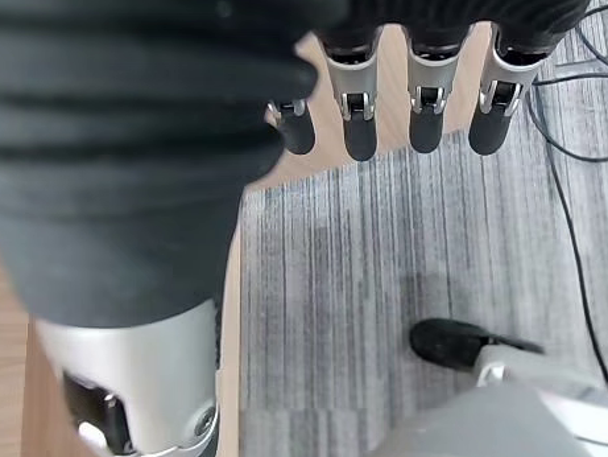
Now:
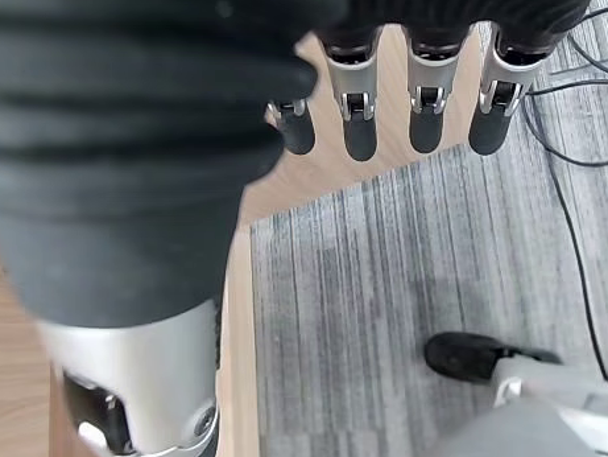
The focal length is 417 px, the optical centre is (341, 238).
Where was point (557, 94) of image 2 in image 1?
[560, 86]
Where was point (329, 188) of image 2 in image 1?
[324, 166]
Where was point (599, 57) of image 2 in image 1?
[605, 52]
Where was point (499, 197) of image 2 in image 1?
[495, 187]
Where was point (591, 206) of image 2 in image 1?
[585, 202]
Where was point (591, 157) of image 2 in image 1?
[589, 153]
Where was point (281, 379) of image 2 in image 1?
[264, 356]
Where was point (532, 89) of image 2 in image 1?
[536, 80]
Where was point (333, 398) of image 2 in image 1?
[315, 377]
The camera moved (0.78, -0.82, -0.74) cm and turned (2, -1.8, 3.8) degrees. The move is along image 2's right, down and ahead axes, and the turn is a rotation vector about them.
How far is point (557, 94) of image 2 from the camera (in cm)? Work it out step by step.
In image 1: (560, 86)
Lens distortion: small
Without the rotation = (560, 86) rotated by (-2, 1.8, -3.8) degrees = (564, 85)
Disparity in y = 85 - 94 = -9 px, too small to triangulate
Depth ≈ 60.3 cm
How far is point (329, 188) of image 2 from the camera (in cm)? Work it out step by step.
In image 1: (324, 166)
Lens distortion: small
Without the rotation = (324, 166) rotated by (-2, 1.8, -3.8) degrees = (333, 182)
Disparity in y = 182 - 188 = -6 px, too small to triangulate
Depth ≈ 61.9 cm
